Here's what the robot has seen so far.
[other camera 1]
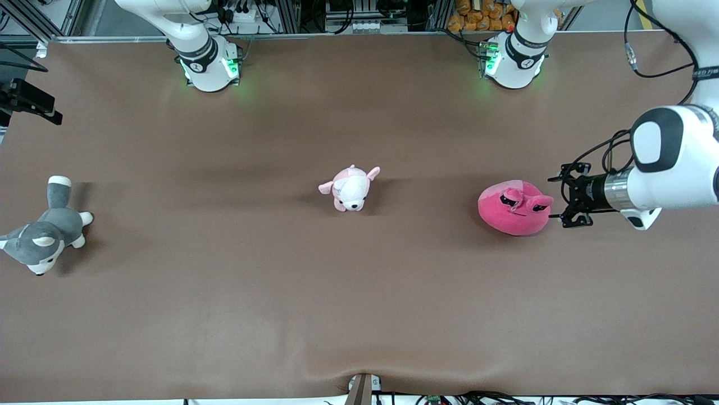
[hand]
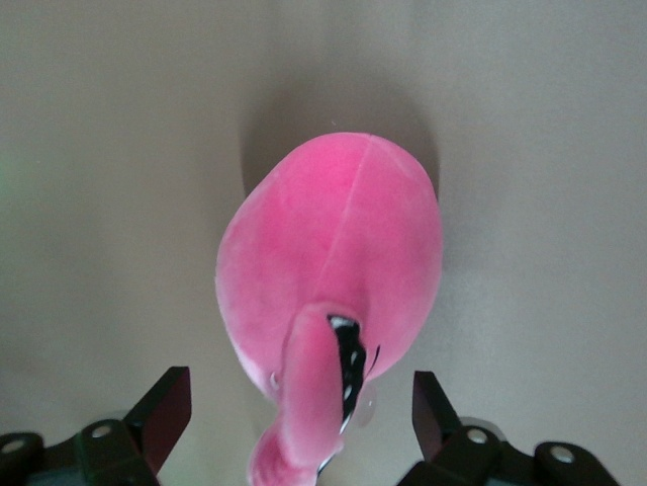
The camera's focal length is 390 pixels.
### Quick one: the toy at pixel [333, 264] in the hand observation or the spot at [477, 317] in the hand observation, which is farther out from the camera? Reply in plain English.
The spot at [477, 317] in the hand observation sits farther back.

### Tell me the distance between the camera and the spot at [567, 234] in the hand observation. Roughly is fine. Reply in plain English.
It's roughly 0.27 metres from the lens.

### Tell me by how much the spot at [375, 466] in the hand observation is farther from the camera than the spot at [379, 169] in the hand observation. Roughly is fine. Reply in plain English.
The gap is 0.24 metres.

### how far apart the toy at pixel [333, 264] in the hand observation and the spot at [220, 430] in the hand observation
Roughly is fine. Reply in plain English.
It comes to 0.42 metres.

